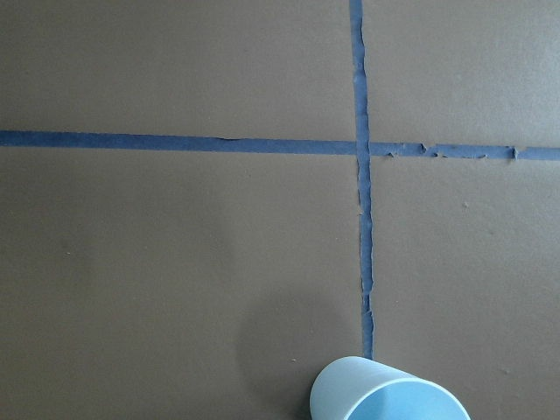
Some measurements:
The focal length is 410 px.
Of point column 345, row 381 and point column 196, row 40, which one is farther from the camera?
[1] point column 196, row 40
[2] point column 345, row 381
1
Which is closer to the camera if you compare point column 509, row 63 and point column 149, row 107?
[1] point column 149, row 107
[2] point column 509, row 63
1
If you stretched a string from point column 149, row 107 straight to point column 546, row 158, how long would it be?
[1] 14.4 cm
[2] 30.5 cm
2
